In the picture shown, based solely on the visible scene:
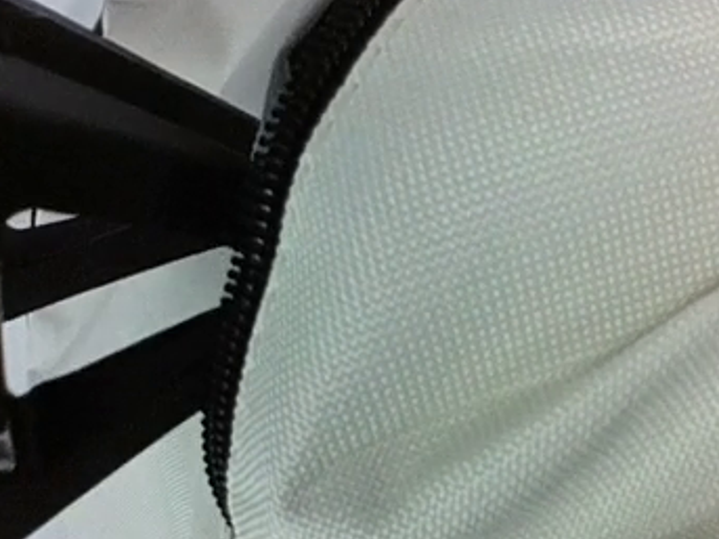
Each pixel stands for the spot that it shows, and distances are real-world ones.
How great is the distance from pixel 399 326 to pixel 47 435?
52mm

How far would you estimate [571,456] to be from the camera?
0.315 ft

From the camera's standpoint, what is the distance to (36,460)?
9.0 centimetres

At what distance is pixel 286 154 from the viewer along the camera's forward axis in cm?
9.8

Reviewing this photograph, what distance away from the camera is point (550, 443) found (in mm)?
96

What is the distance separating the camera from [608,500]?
9.5 cm

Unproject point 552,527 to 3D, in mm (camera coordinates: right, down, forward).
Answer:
(27, 37, 96)

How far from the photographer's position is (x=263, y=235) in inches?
3.90

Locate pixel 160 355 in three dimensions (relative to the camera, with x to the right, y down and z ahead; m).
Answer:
(-0.030, 0.012, 0.106)

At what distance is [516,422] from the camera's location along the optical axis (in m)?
0.097

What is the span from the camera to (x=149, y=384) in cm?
10.3

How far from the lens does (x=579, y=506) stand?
95mm

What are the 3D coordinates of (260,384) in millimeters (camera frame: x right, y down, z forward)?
(-14, 16, 101)
